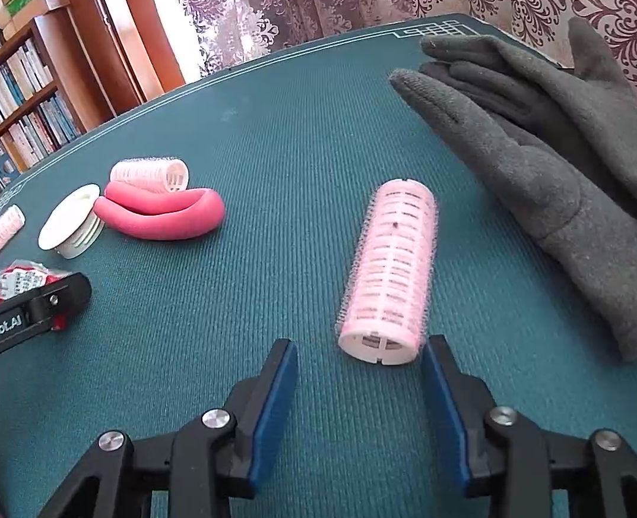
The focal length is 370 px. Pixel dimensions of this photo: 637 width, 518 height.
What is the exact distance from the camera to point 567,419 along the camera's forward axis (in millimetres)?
89

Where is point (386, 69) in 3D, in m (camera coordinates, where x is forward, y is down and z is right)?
(0.285, -0.166, 0.057)

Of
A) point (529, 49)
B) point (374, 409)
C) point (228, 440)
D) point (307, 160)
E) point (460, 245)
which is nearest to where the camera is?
point (228, 440)

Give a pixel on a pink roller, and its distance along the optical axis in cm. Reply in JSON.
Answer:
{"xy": [392, 271], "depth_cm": 11.9}

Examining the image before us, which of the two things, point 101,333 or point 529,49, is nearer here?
point 101,333

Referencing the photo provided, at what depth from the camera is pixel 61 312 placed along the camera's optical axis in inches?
6.37

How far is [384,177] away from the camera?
0.191m

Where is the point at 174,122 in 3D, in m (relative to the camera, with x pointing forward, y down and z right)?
(0.332, -0.137, -0.149)

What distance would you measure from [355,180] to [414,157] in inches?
1.45

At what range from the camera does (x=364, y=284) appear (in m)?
0.120

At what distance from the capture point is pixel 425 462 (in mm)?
98

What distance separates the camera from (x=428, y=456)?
3.89 inches

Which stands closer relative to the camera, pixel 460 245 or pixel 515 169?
pixel 515 169

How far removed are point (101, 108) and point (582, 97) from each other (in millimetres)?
1529

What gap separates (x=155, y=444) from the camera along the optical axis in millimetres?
75

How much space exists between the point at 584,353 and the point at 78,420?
22.6 centimetres

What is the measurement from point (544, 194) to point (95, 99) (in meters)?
1.519

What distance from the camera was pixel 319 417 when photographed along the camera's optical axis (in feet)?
0.388
